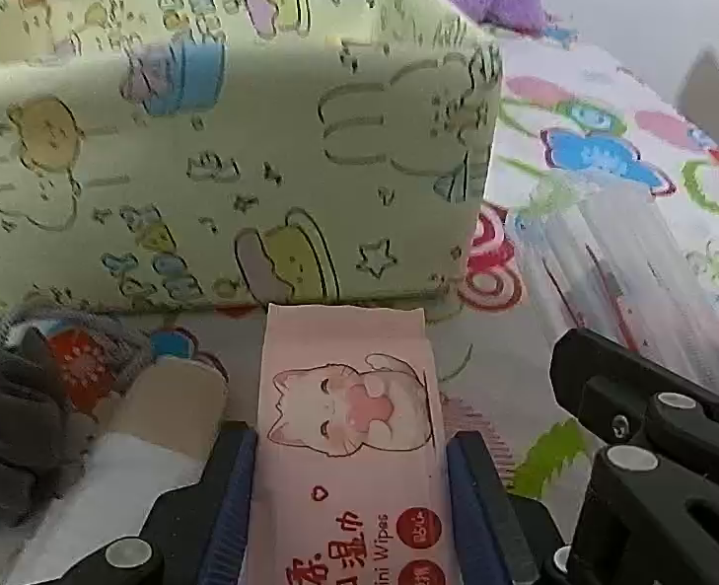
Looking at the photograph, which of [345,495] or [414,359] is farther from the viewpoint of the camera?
[414,359]

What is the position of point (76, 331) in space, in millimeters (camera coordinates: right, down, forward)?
(-101, 14, 200)

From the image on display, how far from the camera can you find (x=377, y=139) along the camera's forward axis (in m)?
0.17

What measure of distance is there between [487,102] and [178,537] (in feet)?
0.48

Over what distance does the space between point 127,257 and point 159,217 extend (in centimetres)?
1.9

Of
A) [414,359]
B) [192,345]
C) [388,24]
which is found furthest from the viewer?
[388,24]

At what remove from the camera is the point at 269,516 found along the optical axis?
109 millimetres

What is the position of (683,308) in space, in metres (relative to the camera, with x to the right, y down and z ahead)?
(0.073, 0.004, 0.124)

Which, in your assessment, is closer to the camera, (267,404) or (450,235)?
(267,404)

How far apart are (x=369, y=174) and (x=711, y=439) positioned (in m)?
0.13

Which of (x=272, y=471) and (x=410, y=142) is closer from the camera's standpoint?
(x=272, y=471)

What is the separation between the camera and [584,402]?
11.4cm

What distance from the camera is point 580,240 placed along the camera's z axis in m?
0.15

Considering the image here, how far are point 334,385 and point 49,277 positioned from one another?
0.378ft

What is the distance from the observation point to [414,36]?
0.759 feet

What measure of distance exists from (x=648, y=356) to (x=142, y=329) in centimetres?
16.2

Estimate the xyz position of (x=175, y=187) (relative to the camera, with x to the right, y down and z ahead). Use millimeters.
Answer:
(-55, -31, 174)

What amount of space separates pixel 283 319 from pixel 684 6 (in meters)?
0.81

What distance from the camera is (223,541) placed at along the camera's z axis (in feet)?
0.28

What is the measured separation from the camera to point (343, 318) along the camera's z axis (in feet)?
0.48

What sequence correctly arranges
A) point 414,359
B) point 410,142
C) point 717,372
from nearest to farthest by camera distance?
point 717,372, point 414,359, point 410,142

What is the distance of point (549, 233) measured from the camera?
154 millimetres

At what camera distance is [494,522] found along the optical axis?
0.284ft
